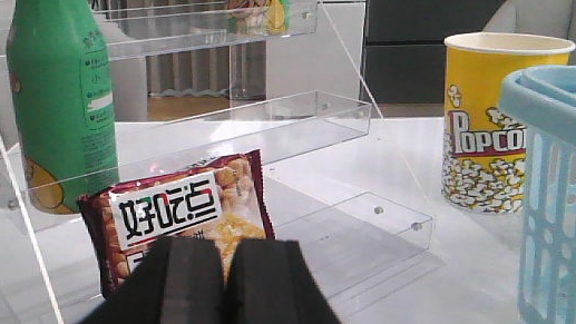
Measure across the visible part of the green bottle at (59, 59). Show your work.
Actual size ≈ 6.3 cm
Edge pixels: (8, 66), (106, 53)
Size in the image = √((106 − 8)² + (66 − 53)²) = 99 px
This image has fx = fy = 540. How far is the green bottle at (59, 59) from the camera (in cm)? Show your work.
Distance from the camera = focal length × actual size ÷ size in the image = 540 × 6.3 ÷ 99 = 34.4 cm
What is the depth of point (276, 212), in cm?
60.5
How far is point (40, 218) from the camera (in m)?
0.37
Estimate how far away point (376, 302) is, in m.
0.45
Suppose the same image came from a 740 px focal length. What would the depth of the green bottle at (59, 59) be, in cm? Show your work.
Distance from the camera = focal length × actual size ÷ size in the image = 740 × 6.3 ÷ 99 = 47.1 cm
